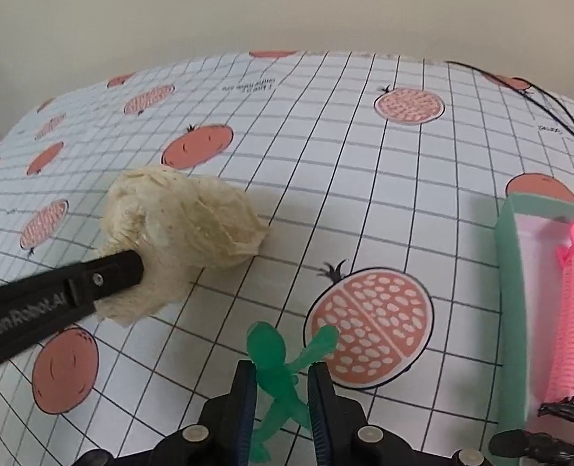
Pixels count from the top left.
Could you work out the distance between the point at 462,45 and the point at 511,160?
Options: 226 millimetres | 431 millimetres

226 millimetres

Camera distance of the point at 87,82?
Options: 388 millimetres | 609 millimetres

609 millimetres

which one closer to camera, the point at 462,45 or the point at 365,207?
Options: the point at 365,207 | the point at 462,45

the point at 365,207

